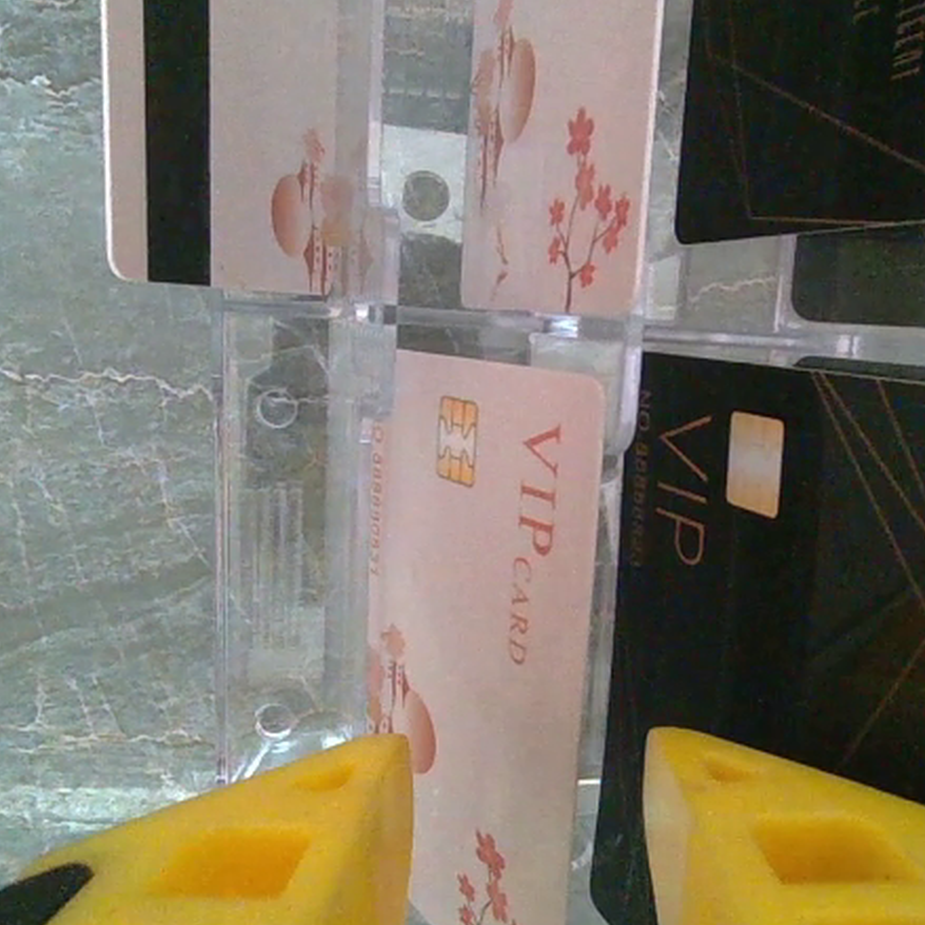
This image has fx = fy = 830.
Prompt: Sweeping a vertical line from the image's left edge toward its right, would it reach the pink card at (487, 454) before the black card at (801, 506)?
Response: Yes

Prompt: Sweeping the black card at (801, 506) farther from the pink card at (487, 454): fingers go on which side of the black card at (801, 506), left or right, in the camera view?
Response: Left

